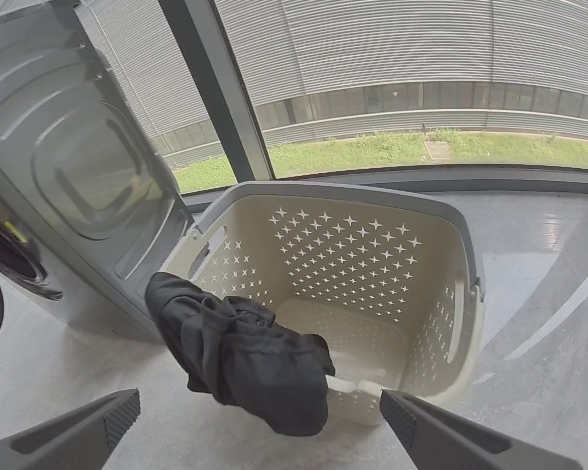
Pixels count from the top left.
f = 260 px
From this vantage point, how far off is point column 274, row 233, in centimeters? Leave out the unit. 49.2
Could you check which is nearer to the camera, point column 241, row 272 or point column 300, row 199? point column 300, row 199
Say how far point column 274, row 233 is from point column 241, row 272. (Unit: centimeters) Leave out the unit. 9.8
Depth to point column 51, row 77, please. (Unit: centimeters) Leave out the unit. 31.3
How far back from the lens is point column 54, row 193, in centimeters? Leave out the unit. 33.5
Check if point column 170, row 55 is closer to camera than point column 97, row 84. No.
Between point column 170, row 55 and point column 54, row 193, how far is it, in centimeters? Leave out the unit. 56.4
